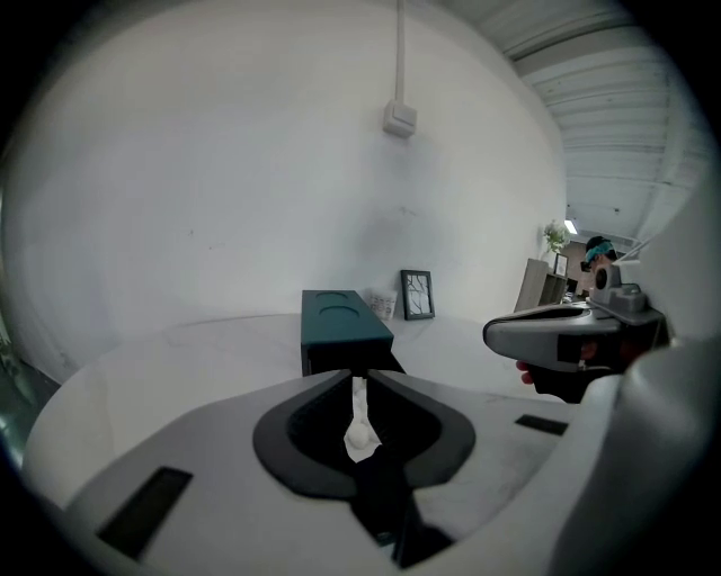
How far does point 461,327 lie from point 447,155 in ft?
1.862

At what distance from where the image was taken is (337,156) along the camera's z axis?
14.13 inches

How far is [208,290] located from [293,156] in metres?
0.392

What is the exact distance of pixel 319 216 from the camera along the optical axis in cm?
39.3

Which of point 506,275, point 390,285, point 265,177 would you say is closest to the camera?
point 265,177

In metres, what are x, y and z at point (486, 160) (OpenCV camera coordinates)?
(0.503, -0.512, 0.492)

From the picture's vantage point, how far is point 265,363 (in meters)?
0.266

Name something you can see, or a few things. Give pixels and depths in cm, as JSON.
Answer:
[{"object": "wall", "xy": [282, 169], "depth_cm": 33.0}]

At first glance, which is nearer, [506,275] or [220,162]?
[220,162]

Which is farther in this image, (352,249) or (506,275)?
(506,275)

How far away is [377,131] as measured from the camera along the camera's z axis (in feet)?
1.190

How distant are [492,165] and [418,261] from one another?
22.15 inches

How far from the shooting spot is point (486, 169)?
503 millimetres

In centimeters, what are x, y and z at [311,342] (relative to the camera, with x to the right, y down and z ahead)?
(-7.0, 7.9, 23.3)

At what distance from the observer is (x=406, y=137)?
1.272 feet

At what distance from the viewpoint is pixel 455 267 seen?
22.59 inches

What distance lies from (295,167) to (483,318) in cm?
96.8

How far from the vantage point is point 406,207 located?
0.455 m
